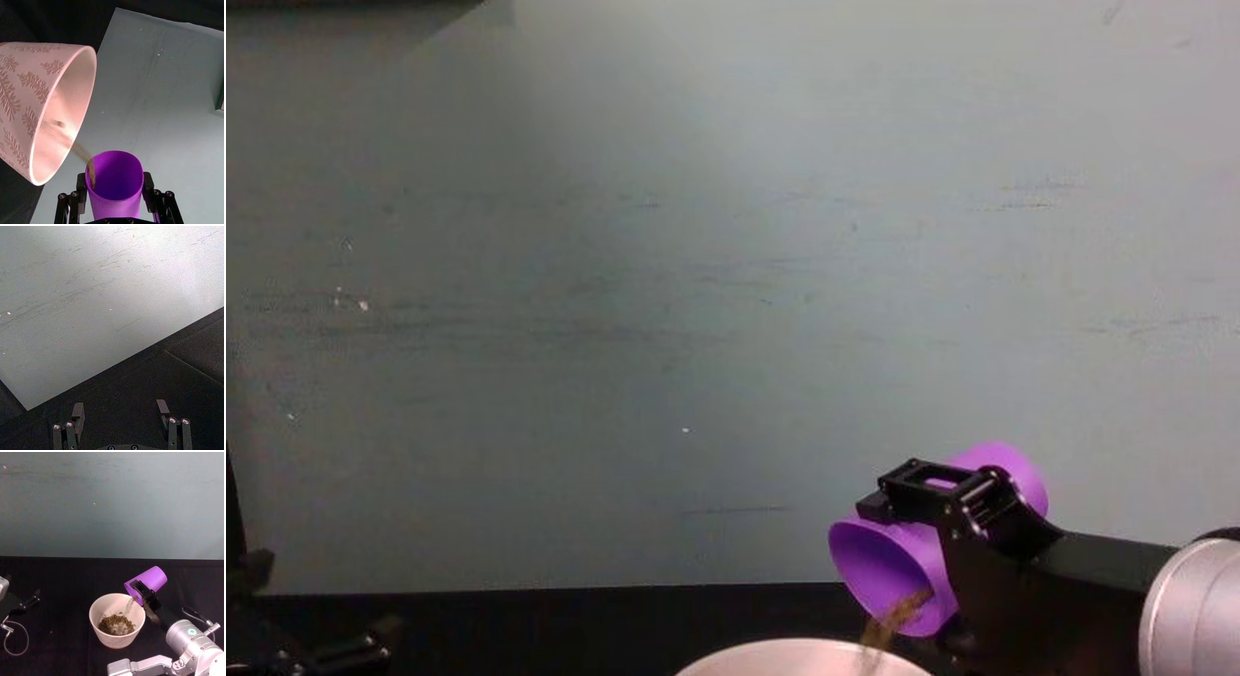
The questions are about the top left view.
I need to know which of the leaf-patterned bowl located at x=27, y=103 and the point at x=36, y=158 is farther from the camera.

point at x=36, y=158

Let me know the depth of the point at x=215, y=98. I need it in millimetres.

773

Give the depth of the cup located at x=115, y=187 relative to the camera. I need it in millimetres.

175

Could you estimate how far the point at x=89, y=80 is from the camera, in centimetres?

21.7

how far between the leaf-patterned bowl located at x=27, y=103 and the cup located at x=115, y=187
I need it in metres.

0.114

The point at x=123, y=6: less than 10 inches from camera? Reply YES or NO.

NO

